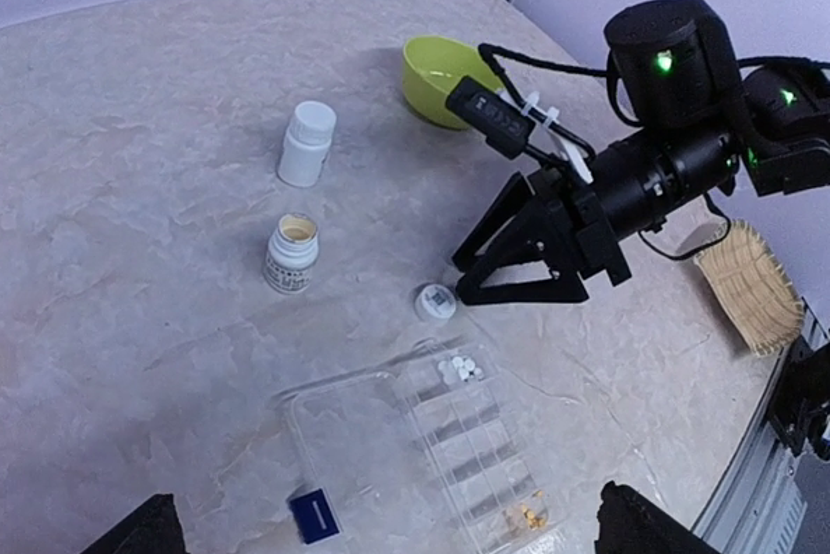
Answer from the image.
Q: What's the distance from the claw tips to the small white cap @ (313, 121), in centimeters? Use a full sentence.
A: The distance from the fingertips to the small white cap @ (313, 121) is 27.1cm.
